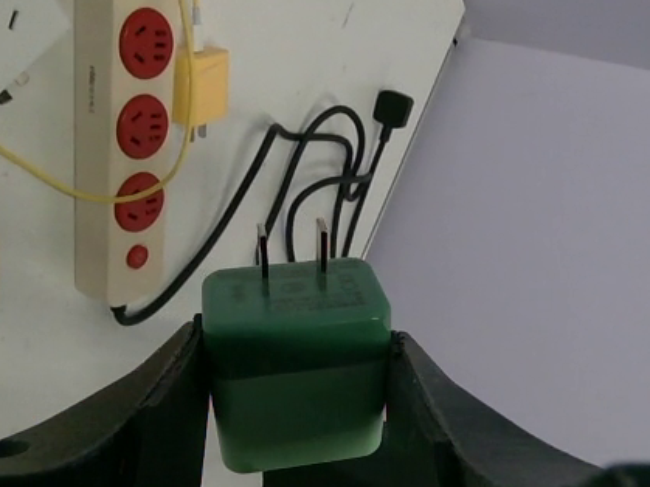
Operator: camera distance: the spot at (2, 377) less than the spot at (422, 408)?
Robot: No
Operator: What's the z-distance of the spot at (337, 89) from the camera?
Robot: Seen from the camera, the spot at (337, 89) lies at a depth of 570 millimetres.
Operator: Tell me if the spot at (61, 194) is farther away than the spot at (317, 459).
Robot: Yes
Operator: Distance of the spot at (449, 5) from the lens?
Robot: The distance from the camera to the spot at (449, 5) is 726 millimetres.
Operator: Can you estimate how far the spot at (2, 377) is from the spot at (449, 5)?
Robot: The vector from the spot at (449, 5) to the spot at (2, 377) has a length of 619 millimetres.
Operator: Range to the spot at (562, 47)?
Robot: The range from the camera to the spot at (562, 47) is 776 millimetres.
